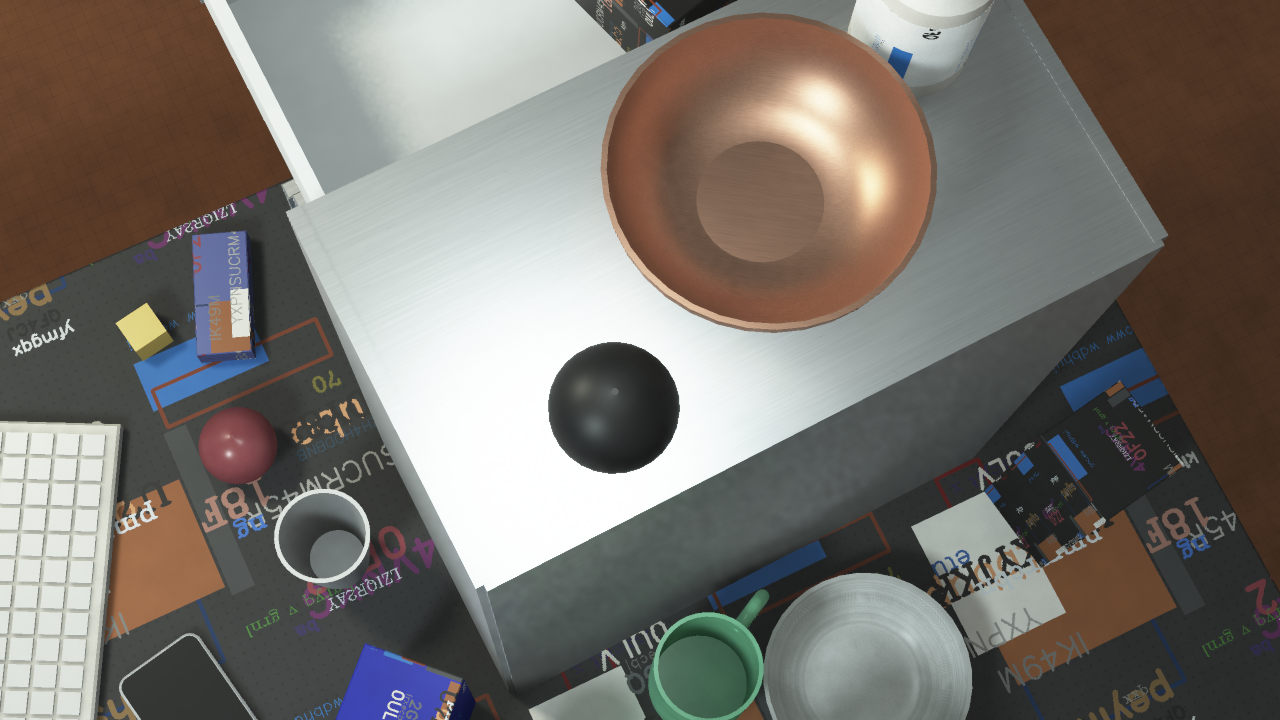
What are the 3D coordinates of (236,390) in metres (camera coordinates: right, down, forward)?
(-0.306, 0.023, 1.500)

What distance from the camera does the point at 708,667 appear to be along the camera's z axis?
145.2 centimetres

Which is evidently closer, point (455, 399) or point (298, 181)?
point (455, 399)

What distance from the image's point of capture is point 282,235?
5.030 ft

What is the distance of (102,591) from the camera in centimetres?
144.3

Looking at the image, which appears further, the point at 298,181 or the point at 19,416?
the point at 19,416

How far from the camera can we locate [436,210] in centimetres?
100.5

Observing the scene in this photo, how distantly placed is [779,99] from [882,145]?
5.9cm

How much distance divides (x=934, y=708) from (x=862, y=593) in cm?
9.8

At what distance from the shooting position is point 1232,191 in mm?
2321

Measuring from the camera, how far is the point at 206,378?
1.501 metres

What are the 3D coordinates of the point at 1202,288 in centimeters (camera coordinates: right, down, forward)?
(65.1, -8.3, 228.9)

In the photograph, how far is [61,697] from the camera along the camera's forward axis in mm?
1419

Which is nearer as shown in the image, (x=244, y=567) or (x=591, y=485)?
(x=591, y=485)

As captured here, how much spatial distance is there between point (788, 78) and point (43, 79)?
1526 millimetres

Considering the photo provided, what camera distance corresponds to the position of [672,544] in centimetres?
112.3

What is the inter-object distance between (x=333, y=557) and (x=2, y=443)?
0.856ft
